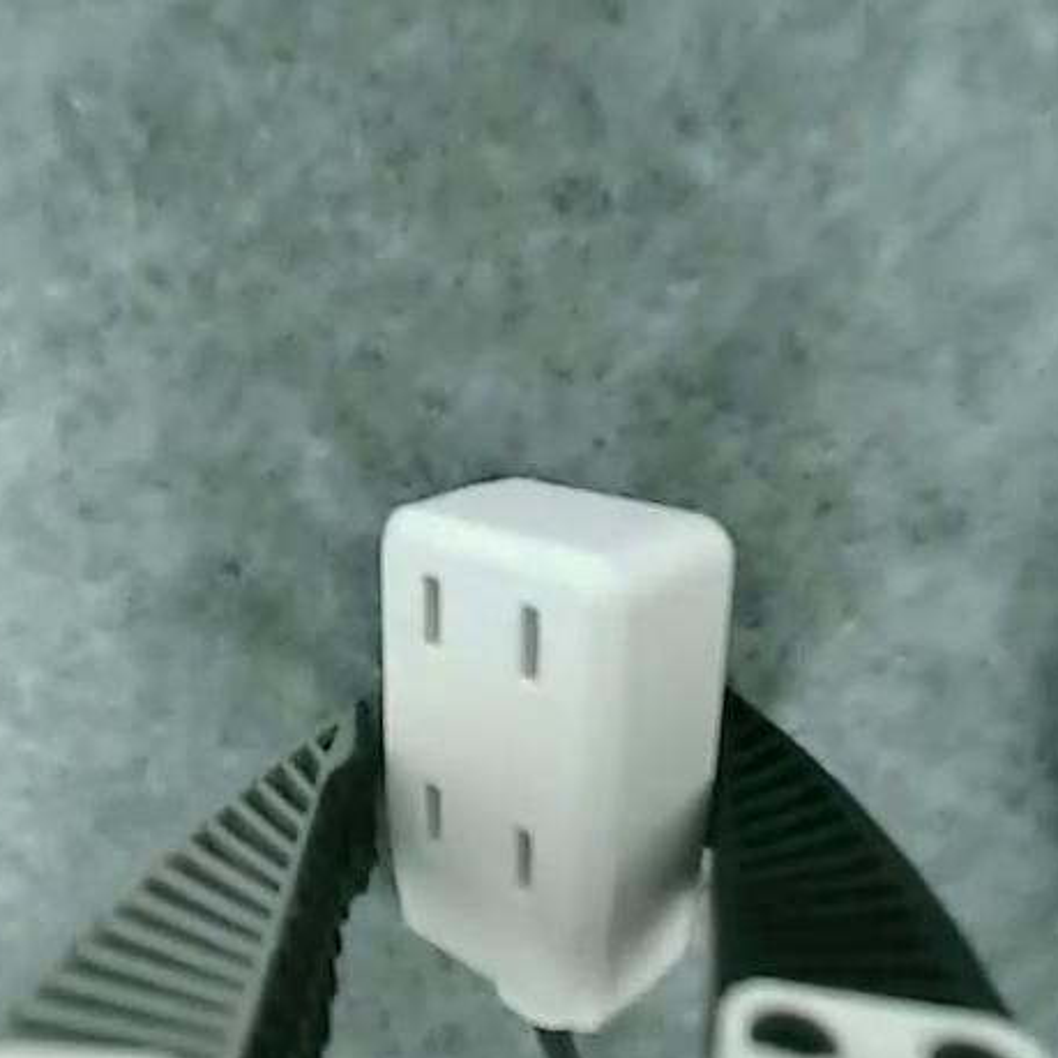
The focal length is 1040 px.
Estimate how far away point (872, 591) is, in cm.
11.9
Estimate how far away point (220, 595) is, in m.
0.11
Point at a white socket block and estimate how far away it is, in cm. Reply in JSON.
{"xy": [556, 616], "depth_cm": 8.8}
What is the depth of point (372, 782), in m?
0.12
